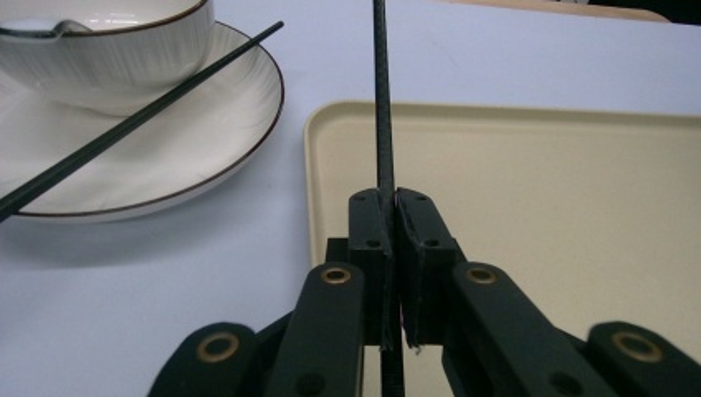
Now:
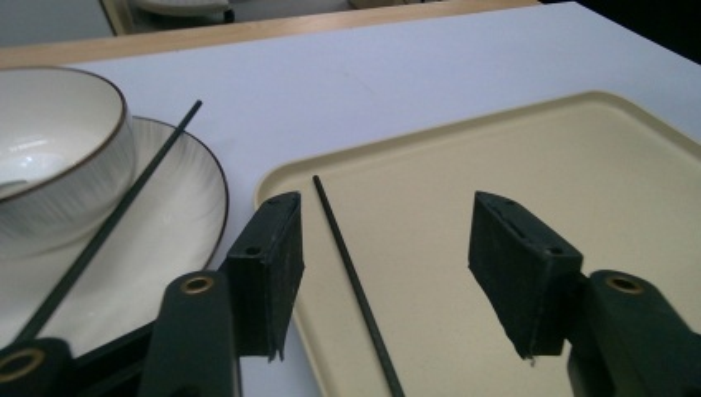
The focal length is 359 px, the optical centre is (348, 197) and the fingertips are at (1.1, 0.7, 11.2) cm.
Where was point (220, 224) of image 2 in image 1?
[262, 134]
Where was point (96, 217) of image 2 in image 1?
[154, 91]
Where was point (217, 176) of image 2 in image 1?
[276, 91]
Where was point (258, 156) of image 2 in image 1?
[323, 91]
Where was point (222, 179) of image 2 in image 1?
[280, 96]
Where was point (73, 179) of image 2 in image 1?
[144, 38]
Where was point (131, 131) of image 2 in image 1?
[209, 26]
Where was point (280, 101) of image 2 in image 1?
[359, 48]
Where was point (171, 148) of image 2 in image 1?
[242, 54]
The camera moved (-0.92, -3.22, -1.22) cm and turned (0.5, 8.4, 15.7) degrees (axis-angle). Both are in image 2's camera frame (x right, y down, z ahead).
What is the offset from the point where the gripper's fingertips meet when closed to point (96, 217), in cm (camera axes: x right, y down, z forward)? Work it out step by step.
In image 1: (154, 91)
Lens distortion: small
With the camera's turn undone = (154, 91) rotated by (-0.5, -8.4, -15.7) degrees = (56, 153)
Parallax in y = 153 - 217 = -64 px
Pixels from centre = 153 - 197 = -44 px
Depth = (focal length * move down - pixels from centre * move ahead) / parallax = (359 * (-3.22) - (-44) * (-1.22)) / (-64) = (-1155.98 - 53.68) / (-64) = -1209.66 / (-64) = 18.9 cm
Right of the camera = (x - centre x) * depth / focal length = (96 - 348) * 18.9 / 359 = -13.3 cm
Down from the camera = (y - centre y) * depth / focal length = (217 - 197) * 18.9 / 359 = 1.1 cm
Offset = (right, down, depth) - fingertips = (-13.3, 1.1, 18.9) - (1.1, 0.7, 11.2) = (-14.4, 0.4, 7.7) cm
Would closing now pinch that exact spot? no
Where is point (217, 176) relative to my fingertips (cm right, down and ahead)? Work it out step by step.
In image 1: (276, 91)
Lens distortion: small
With the camera's turn undone = (276, 91) rotated by (-0.5, -8.4, -15.7) degrees = (193, 121)
Parallax in y = 121 - 176 = -55 px
Pixels from centre = 121 - 197 = -76 px
Depth = (focal length * move down - pixels from centre * move ahead) / parallax = (359 * (-3.22) - (-76) * (-1.22)) / (-55) = (-1155.98 - 92.72) / (-55) = -1248.7 / (-55) = 22.7 cm
Right of the camera = (x - centre x) * depth / focal length = (217 - 348) * 22.7 / 359 = -8.3 cm
Down from the camera = (y - centre y) * depth / focal length = (176 - 197) * 22.7 / 359 = -1.3 cm
Offset = (right, down, depth) - fingertips = (-8.3, -1.3, 22.7) - (1.1, 0.7, 11.2) = (-9.4, -2.0, 11.5) cm
Would closing now pinch that exact spot? no
